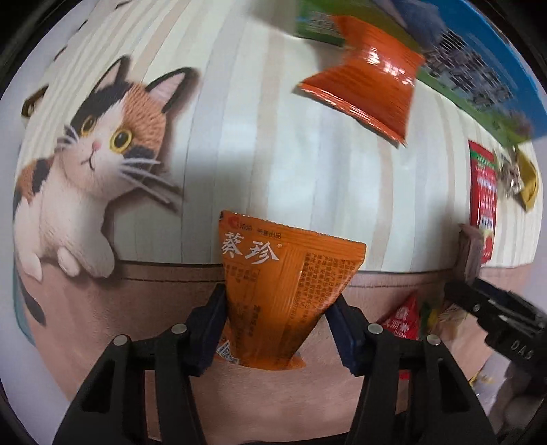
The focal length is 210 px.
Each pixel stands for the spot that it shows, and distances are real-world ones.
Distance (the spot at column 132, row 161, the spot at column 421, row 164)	21.8 cm.
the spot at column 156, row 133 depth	11.4 cm.
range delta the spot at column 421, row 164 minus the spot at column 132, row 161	2.1 cm.
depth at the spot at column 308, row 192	13.1 cm.
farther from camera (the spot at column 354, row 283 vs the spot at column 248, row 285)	The spot at column 354, row 283.
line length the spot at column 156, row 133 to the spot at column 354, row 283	17.4 cm.
